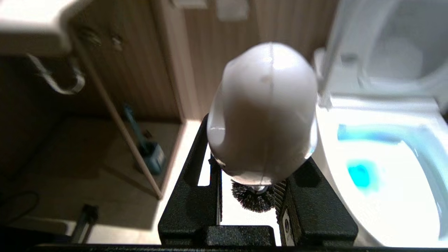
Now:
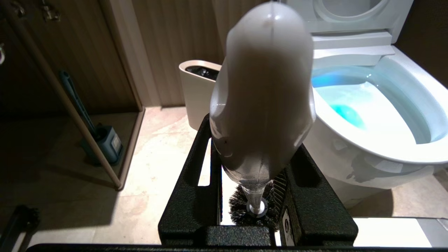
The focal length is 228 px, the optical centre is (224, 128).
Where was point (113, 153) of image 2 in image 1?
[157, 167]
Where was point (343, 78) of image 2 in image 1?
[378, 134]
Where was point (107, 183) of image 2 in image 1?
[150, 192]
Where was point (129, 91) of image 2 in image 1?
[174, 106]
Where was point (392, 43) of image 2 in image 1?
[438, 109]
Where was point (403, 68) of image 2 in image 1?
[441, 139]
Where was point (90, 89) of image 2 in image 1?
[142, 101]
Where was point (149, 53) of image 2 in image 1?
[196, 78]
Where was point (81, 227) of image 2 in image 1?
[128, 227]
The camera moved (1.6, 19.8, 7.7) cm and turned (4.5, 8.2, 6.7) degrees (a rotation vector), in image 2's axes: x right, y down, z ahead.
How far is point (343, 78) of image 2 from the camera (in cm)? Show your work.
Match in image 1: (378, 134)
Lens distortion: small
With the camera's turn undone = (378, 134) rotated by (-4.5, -8.2, -6.7) degrees = (335, 136)
Disparity in y = 136 − 78 = 58 px
Pixels from centre = 136 − 128 = 8 px
Depth = (focal length × move down − pixels from centre × move ahead) ÷ disparity = (228 × 19.8 − 8 × 7.7) ÷ 58 = (4514.4 − 61.6) ÷ 58 = 4452.8 ÷ 58 = 76.8 cm
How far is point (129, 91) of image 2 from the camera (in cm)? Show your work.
Match in image 1: (174, 106)
Lens distortion: small
With the camera's turn undone = (174, 106) rotated by (-4.5, -8.2, -6.7) degrees = (137, 132)
Disparity in y = 132 − 91 = 41 px
Pixels from centre = 132 − 128 = 4 px
Depth = (focal length × move down − pixels from centre × move ahead) ÷ disparity = (228 × 19.8 − 4 × 7.7) ÷ 41 = (4514.4 − 30.8) ÷ 41 = 4483.6 ÷ 41 = 109.4 cm
